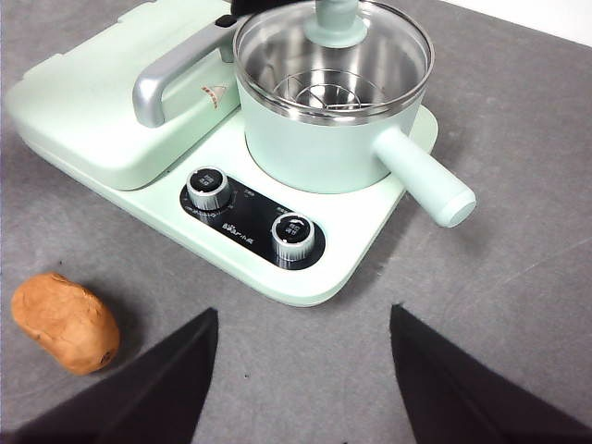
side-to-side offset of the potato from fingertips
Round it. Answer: 18 centimetres left.
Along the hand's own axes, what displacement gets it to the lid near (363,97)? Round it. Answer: 6 centimetres right, then 4 centimetres up, then 30 centimetres forward.
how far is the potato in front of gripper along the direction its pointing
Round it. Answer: About 16 centimetres.
